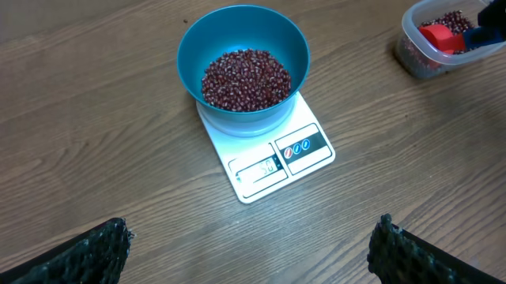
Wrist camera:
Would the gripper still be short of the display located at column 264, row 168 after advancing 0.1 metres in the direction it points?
Yes.

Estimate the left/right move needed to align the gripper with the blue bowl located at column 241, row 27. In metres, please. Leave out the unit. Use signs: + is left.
0.018

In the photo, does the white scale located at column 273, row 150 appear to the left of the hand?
No.

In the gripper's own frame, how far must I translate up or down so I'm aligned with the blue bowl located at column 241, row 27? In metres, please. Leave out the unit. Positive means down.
-0.060

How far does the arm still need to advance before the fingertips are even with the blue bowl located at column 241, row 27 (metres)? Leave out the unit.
0.341

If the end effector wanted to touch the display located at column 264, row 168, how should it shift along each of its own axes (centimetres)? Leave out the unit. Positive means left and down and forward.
(-1.5, 11.7, 23.5)

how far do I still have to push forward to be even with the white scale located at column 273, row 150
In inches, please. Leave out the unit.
9.9

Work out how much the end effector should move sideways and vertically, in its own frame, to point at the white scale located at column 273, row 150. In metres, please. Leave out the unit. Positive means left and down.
(-0.027, 0.098)

